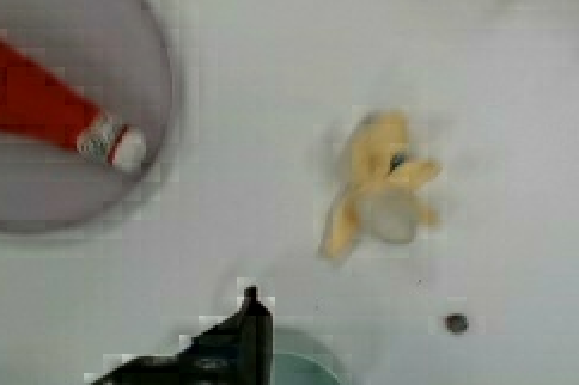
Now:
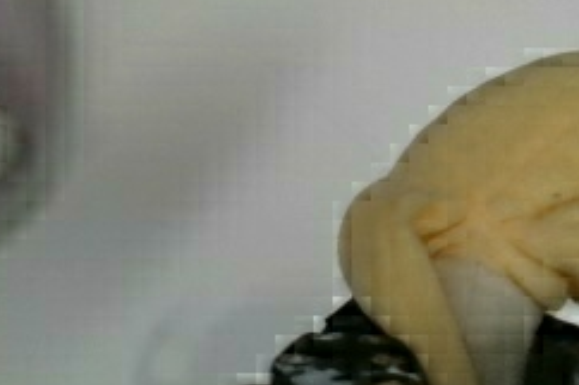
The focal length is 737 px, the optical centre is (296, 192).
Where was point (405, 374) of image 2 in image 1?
on the gripper
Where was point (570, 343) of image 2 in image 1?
on the gripper
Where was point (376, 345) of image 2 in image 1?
on the gripper
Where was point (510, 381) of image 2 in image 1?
moved
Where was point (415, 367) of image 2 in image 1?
on the gripper
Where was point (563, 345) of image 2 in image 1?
on the gripper
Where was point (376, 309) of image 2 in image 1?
on the gripper
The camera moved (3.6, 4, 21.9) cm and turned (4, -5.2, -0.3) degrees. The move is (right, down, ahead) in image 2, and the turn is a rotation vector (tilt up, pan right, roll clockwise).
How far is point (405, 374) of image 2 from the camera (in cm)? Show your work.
In image 1: it moves with the camera, so can't triangulate
Depth by eye ≈ 11.8 cm
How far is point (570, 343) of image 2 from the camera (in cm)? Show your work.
In image 1: it moves with the camera, so can't triangulate
Depth by eye ≈ 13.7 cm
